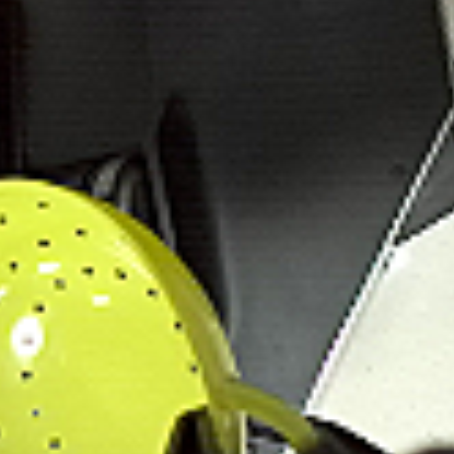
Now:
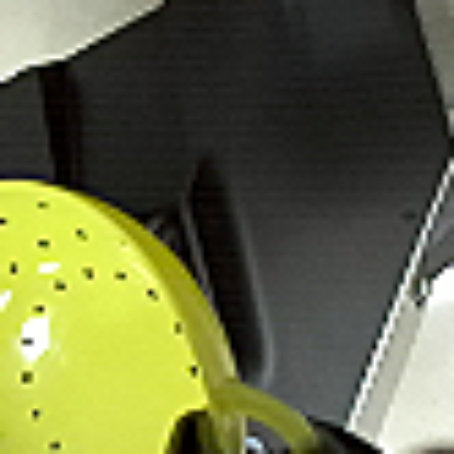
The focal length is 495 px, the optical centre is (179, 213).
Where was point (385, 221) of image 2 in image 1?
[371, 176]
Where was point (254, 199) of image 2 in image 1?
[229, 145]
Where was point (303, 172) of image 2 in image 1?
[286, 118]
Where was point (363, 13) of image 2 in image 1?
out of view
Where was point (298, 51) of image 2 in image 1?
out of view
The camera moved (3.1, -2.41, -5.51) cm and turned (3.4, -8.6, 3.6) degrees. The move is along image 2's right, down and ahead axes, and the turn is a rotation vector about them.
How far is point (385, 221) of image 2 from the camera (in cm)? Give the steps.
Match in image 1: (371, 176)
Lens distortion: small
Without the rotation = (371, 176) rotated by (-3.4, 8.6, -3.6) degrees = (460, 189)
Disparity in x = 460 - 385 = 75 px
Pixels from centre = 460 - 179 = 281 px
Depth = (focal length * move right - pixels from centre * move ahead) / disparity = (495 * 3.1 - 281 * (-5.51)) / 75 = (1534.5 - (-1548.31)) / 75 = 3082.81 / 75 = 41.1 cm
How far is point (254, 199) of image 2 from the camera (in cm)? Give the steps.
Match in image 1: (229, 145)
Lens distortion: small
Without the rotation = (229, 145) rotated by (-3.4, 8.6, -3.6) degrees = (302, 168)
Disparity in x = 302 - 254 = 48 px
Pixels from centre = 302 - 179 = 123 px
Depth = (focal length * move right - pixels from centre * move ahead) / disparity = (495 * 3.1 - 123 * (-5.51)) / 48 = (1534.5 - (-677.73)) / 48 = 2212.23 / 48 = 46.1 cm
